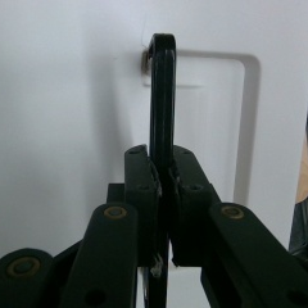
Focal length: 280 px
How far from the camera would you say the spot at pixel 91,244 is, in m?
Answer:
Depth: 0.060 metres.
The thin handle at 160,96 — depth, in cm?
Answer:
9.2 centimetres, roughly.
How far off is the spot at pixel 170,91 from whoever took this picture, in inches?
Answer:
About 3.6 inches.
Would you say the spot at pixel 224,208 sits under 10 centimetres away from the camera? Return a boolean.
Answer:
True
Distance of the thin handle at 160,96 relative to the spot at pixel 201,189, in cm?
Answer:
They're about 3.3 centimetres apart.
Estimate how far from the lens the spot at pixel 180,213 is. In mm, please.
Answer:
Roughly 79 millimetres.
